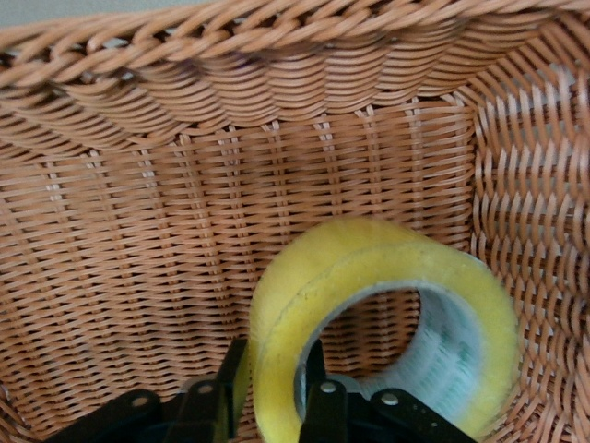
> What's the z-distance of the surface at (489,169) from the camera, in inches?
The estimated depth of the surface at (489,169) from the camera is 6.6in.
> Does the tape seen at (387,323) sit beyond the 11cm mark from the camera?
yes
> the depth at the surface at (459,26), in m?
The distance between the lens and the surface at (459,26) is 0.107m.
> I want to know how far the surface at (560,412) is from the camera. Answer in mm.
The distance between the lens and the surface at (560,412) is 165mm.
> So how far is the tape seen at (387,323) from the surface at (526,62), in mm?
The distance separating the tape seen at (387,323) and the surface at (526,62) is roughly 139mm.
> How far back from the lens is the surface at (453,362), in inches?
The estimated depth of the surface at (453,362) from the camera is 6.6in.
